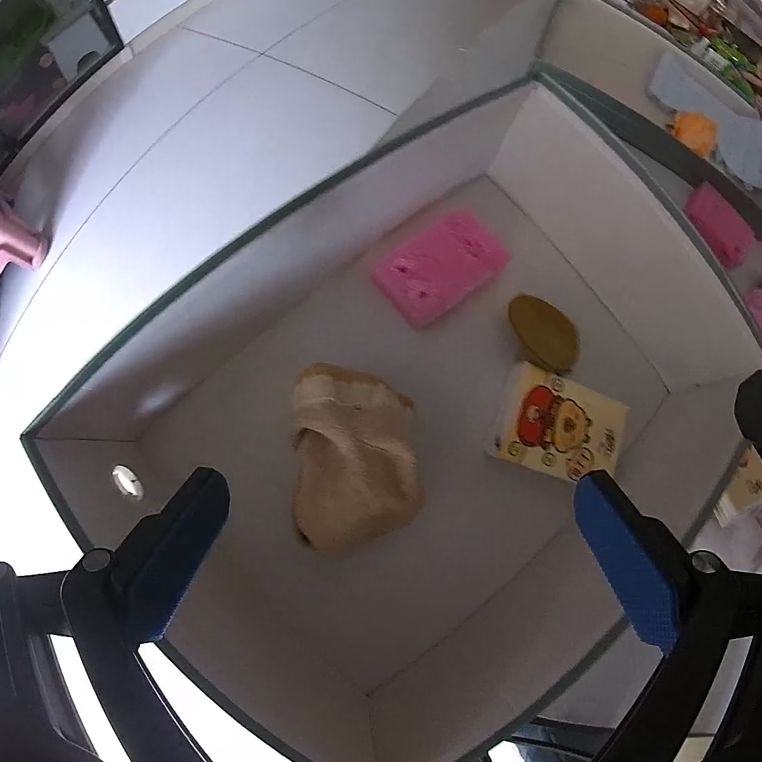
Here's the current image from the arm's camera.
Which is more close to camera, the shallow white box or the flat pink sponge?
The shallow white box.
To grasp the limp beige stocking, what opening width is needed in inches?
About 2.0 inches.
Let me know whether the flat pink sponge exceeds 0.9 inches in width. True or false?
True.
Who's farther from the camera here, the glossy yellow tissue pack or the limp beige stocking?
The glossy yellow tissue pack.
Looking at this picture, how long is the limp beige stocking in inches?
About 3.0 inches.
